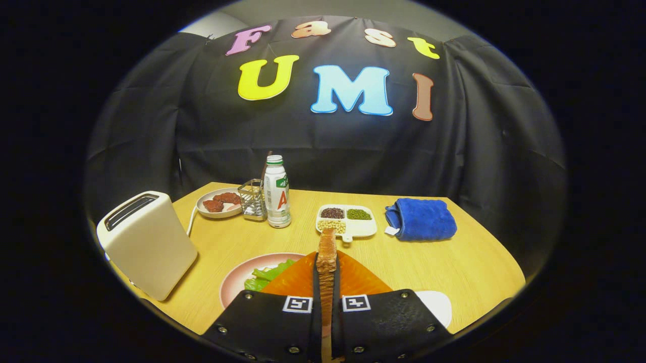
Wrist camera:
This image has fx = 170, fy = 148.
The white bottle near (276, 183) is approximately 5.7 cm in width.
